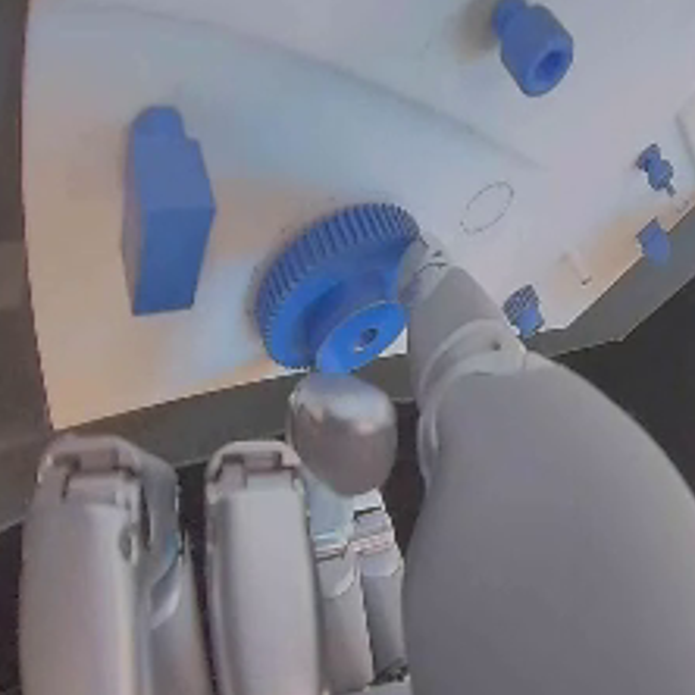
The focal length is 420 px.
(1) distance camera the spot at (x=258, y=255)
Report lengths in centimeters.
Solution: Approximately 12.0 centimeters
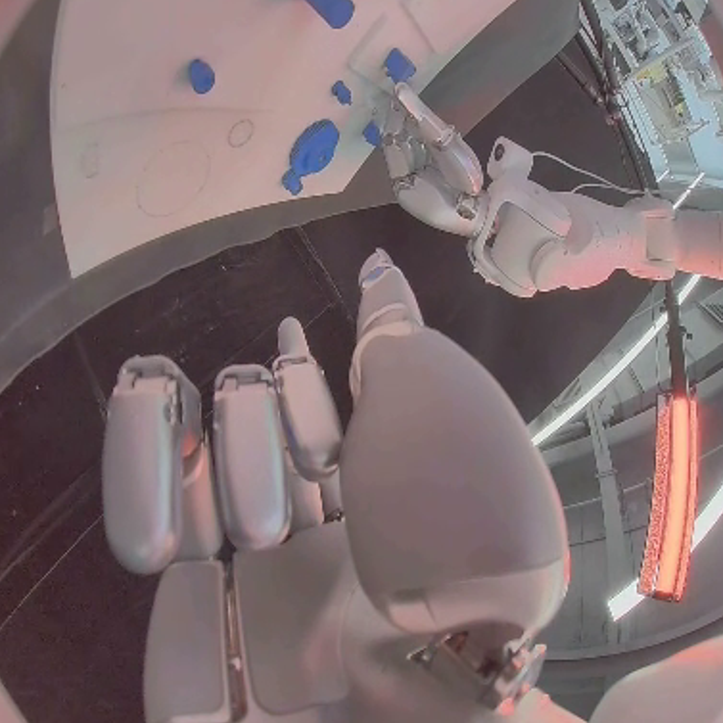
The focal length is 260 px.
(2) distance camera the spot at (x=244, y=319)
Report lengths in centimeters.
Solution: Approximately 75.0 centimeters
